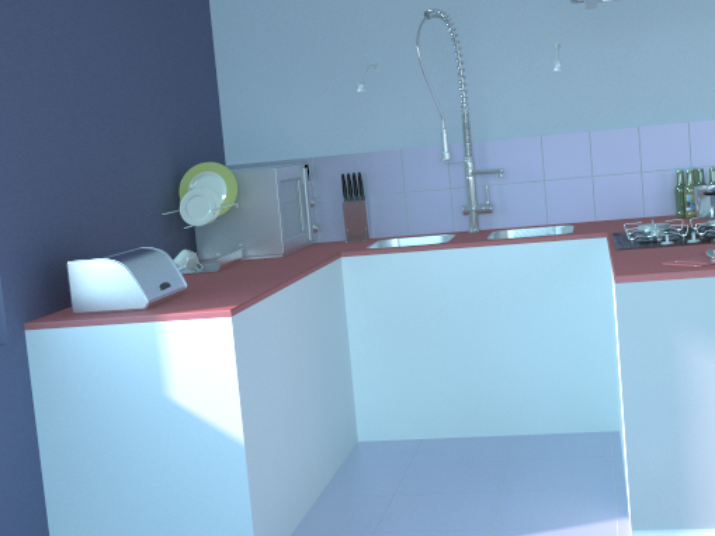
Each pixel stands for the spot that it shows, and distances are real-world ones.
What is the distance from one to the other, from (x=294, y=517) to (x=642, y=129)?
231 cm

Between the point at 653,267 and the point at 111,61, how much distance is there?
77.1 inches

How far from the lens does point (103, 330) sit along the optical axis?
11.1ft

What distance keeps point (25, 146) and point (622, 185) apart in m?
2.62

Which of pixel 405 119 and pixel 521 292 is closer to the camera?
pixel 521 292

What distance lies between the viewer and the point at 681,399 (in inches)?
130

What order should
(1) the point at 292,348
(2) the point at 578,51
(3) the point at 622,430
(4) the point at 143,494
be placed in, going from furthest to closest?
(2) the point at 578,51 > (1) the point at 292,348 > (3) the point at 622,430 > (4) the point at 143,494

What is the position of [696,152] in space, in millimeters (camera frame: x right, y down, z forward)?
(1367, -468, 5109)

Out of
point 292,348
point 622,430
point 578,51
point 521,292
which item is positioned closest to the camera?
point 622,430

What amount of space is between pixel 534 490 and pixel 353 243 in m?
1.55

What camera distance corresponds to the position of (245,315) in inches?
136

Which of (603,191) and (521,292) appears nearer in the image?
(521,292)

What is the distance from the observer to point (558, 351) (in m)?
4.71

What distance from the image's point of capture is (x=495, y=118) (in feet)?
17.2

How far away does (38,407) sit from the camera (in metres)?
3.45

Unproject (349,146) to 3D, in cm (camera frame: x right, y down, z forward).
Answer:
(-4, -52, 537)

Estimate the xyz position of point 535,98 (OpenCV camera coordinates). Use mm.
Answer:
(738, -701, 5214)

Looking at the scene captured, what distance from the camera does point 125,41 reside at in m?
4.37

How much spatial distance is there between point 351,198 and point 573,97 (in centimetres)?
101

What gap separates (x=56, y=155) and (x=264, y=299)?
0.77m

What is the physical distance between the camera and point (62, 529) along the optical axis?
3.47 metres

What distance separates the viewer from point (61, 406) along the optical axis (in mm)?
3434

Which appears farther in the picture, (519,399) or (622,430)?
(519,399)
